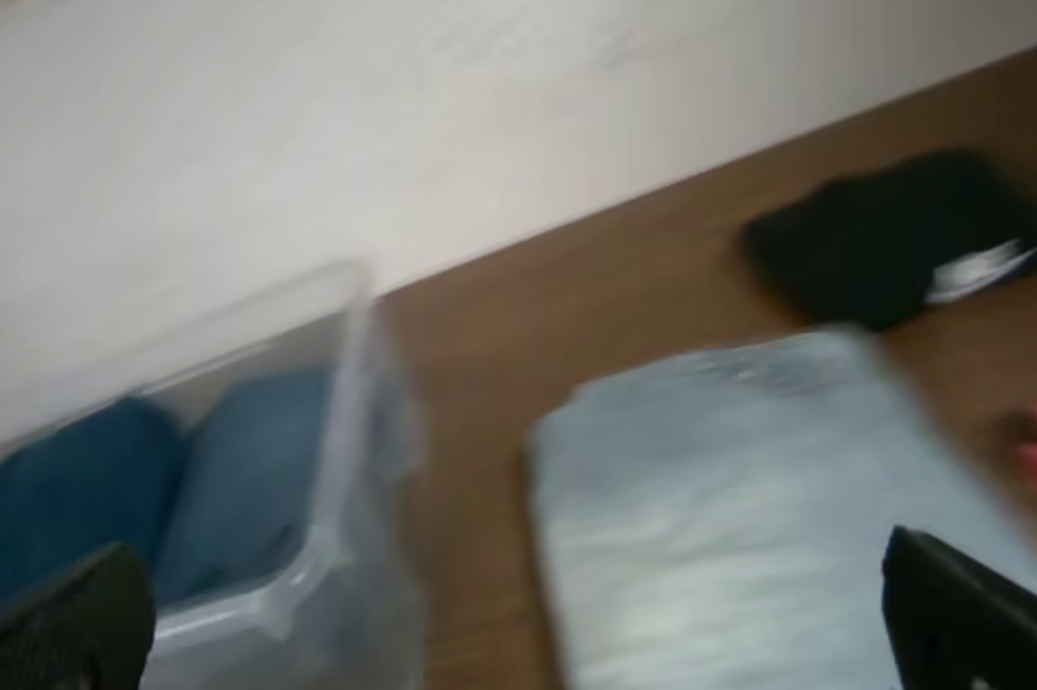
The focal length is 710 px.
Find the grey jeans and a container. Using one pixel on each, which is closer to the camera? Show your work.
Grey jeans: at (735, 465), depth ~ 35.9 cm
Container: at (301, 642), depth ~ 30.6 cm
Comparison: 30.6 < 35.9
Closer to the camera: container
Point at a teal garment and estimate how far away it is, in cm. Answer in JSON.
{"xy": [77, 496], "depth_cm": 45.3}
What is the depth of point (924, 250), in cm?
45.2
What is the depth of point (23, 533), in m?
0.441
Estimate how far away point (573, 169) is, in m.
0.681
